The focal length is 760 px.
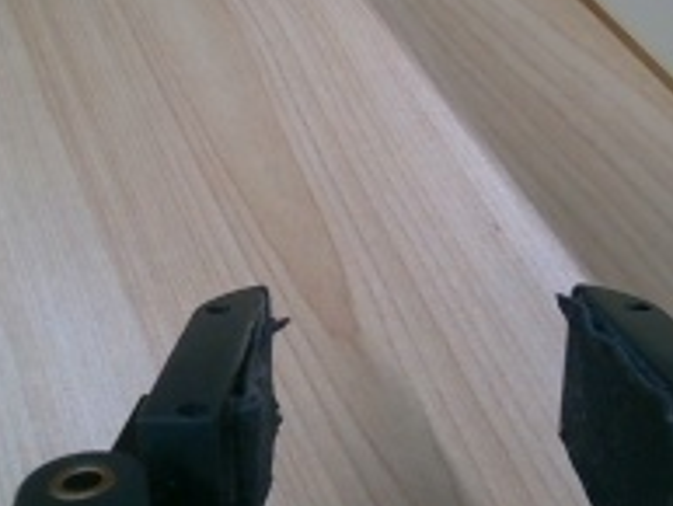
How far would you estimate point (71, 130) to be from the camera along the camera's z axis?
19.4cm

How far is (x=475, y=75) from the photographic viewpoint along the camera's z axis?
0.184 m

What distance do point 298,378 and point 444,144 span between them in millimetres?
64

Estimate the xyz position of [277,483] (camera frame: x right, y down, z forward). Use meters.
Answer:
(-0.011, 0.043, 0.141)

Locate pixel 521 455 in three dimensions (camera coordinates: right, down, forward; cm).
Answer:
(3.4, 3.7, 13.8)

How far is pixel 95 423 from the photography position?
15.3 cm

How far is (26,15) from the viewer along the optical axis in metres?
0.218

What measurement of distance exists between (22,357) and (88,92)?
2.90 inches

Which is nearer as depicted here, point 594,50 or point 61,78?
point 594,50

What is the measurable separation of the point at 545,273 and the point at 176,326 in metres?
0.078

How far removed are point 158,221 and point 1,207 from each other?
41 mm

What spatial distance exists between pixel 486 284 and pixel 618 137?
0.048 meters

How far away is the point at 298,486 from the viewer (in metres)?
0.140

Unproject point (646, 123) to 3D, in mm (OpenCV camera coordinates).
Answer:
(70, -29, 171)

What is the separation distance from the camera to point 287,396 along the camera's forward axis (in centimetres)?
15.0

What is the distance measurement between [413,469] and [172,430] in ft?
0.268

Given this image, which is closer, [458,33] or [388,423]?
[388,423]

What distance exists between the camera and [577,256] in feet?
0.514

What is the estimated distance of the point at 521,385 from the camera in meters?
0.144

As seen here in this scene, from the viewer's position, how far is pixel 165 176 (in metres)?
0.182

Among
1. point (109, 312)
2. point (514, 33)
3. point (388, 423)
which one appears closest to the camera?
point (388, 423)

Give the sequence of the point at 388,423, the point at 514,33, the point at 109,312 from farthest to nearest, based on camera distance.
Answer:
the point at 514,33 > the point at 109,312 > the point at 388,423
